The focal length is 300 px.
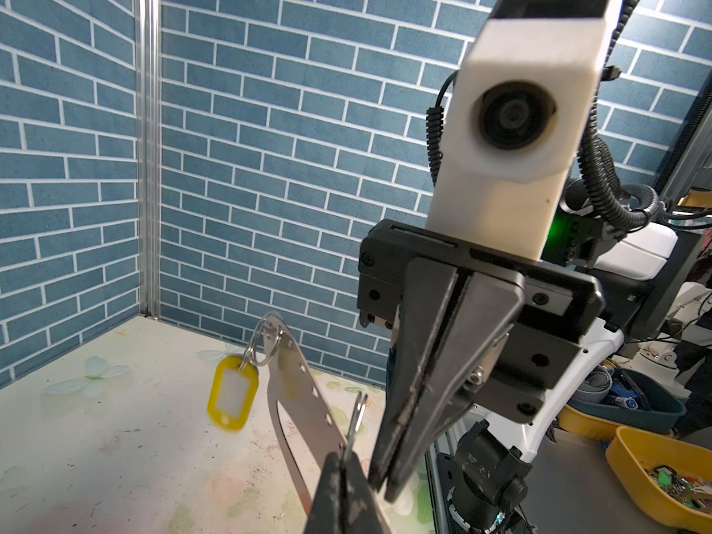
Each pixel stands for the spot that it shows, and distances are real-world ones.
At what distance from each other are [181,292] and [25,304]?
12.10 inches

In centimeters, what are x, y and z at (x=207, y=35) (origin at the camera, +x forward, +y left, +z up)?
(61.3, 29.8, 42.5)

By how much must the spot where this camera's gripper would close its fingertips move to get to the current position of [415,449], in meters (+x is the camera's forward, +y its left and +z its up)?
(0.013, -0.027, -0.002)

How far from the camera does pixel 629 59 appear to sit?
570mm

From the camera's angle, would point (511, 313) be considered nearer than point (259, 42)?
Yes

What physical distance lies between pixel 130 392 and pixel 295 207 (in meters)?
0.462

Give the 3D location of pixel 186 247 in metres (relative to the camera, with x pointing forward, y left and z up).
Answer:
(0.733, 0.429, 0.044)

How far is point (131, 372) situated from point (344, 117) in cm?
62.5

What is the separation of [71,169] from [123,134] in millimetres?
134

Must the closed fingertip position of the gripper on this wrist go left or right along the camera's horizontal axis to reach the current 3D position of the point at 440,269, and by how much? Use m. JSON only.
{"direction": "right", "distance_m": 0.042}

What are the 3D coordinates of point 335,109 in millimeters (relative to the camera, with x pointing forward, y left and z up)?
(620, 44, 289)

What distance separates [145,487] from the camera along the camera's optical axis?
36.7 centimetres

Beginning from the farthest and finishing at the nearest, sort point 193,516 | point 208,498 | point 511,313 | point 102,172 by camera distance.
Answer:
point 102,172 > point 208,498 > point 193,516 > point 511,313

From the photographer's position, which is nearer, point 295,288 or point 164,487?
point 164,487

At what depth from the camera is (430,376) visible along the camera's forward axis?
4.30 inches

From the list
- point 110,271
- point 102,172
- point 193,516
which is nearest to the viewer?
point 193,516

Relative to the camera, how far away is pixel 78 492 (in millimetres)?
338

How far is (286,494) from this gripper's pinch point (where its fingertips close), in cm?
41.8

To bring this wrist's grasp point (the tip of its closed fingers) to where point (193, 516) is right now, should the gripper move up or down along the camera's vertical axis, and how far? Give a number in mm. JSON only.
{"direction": "down", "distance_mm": 242}

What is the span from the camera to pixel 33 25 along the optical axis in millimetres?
436

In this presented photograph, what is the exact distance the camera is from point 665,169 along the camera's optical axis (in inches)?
23.81

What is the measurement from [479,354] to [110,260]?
2.596 feet

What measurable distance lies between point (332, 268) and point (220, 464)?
42.1 centimetres

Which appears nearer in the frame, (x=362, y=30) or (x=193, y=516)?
(x=193, y=516)

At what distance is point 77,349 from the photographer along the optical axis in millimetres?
553

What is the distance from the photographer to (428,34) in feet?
1.881

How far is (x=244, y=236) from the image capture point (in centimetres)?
71.0
